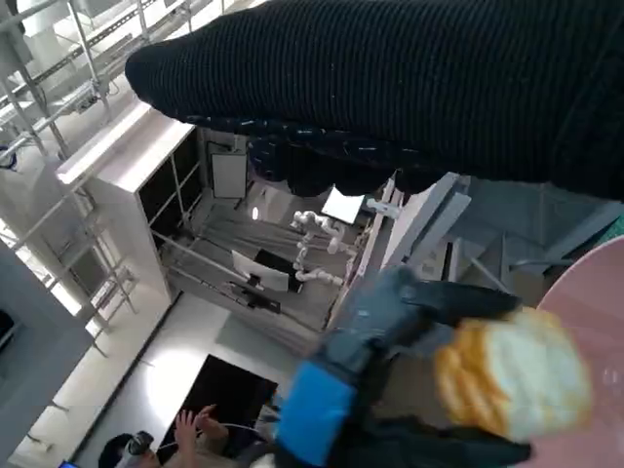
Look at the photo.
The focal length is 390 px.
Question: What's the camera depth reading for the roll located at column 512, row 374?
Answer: About 14.8 centimetres.

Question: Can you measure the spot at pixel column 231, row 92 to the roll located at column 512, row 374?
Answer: About 14.2 centimetres.

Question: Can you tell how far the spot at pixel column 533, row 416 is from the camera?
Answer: About 14.7 centimetres.

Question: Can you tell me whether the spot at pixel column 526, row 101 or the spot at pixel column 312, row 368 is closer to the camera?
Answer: The spot at pixel column 526, row 101.

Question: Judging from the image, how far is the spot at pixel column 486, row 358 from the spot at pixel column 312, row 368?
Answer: About 7.0 centimetres.

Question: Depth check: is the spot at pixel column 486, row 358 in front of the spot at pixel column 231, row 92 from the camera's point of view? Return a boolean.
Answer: False

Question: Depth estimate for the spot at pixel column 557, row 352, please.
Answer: About 15.0 centimetres.

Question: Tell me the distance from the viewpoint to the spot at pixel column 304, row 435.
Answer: About 16.2 centimetres.

